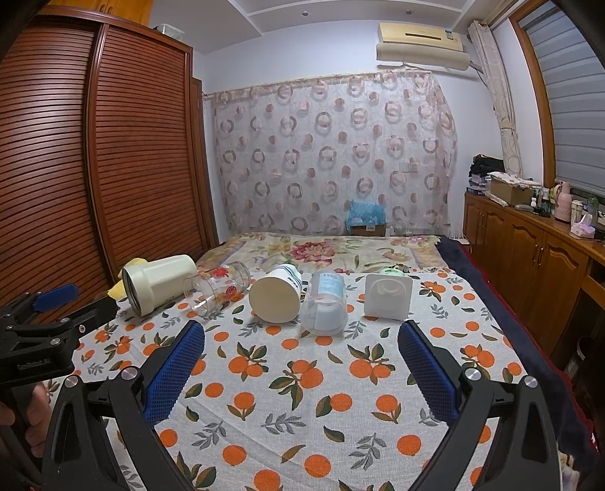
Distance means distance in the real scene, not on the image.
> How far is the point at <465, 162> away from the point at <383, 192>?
about 2.9 ft
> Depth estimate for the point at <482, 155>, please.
about 5.1 ft
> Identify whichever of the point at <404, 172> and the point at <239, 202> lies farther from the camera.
the point at <239, 202>
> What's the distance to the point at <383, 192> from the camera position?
about 6.8 ft
